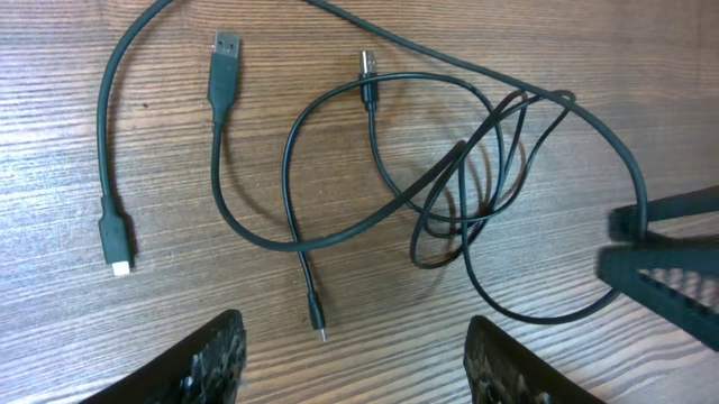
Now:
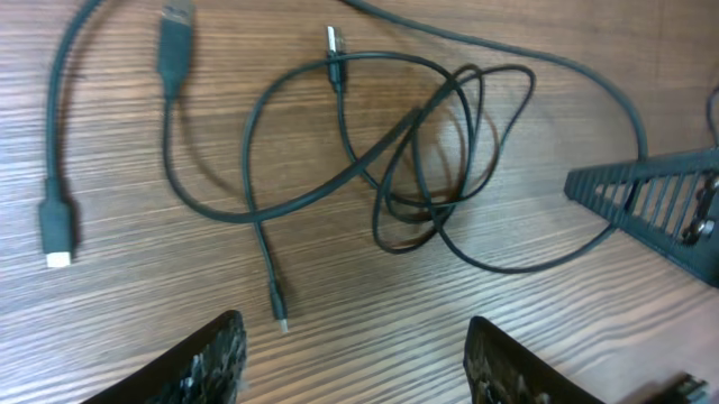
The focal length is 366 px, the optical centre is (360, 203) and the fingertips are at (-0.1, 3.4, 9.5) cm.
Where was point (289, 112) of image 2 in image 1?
[326, 132]
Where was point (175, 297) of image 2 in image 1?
[221, 306]
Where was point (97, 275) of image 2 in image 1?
[152, 283]
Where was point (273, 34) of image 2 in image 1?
[312, 60]
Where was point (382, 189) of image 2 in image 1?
[422, 216]
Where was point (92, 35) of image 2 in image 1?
[153, 69]
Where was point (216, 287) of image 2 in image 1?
[258, 297]
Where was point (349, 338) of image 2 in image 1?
[385, 349]
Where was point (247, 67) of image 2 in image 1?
[288, 92]
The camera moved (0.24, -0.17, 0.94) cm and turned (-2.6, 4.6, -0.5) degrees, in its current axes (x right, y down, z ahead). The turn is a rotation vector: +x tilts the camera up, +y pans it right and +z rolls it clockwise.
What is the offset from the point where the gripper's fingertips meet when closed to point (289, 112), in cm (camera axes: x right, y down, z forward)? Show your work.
In image 1: (326, 132)
Lens distortion: small
With the camera's turn undone = (326, 132) rotated by (2.6, -4.6, 0.5) degrees = (296, 113)
Parallax in x = 296 - 289 = 7 px, too small to triangulate
Depth: about 20.8 cm
Right of the camera = (x - centre x) * depth / focal length = (289 - 360) * 20.8 / 366 = -4.0 cm
Down from the camera = (y - centre y) * depth / focal length = (112 - 203) * 20.8 / 366 = -5.2 cm
Offset = (right, down, depth) - fingertips = (-4.0, -5.2, 20.8) - (-0.1, 3.4, 9.5) = (-3.9, -8.6, 11.3) cm
Between the fingers? no
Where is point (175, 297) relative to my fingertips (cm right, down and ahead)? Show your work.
In image 1: (221, 306)
Lens distortion: small, but the parallax is too slight for a reliable depth
Depth: about 19.3 cm
Right of the camera = (x - centre x) * depth / focal length = (175 - 360) * 19.3 / 366 = -9.8 cm
Down from the camera = (y - centre y) * depth / focal length = (297 - 203) * 19.3 / 366 = 5.0 cm
Offset = (right, down, depth) - fingertips = (-9.8, 5.0, 19.3) - (-0.1, 3.4, 9.5) = (-9.7, 1.6, 9.8) cm
Between the fingers? no
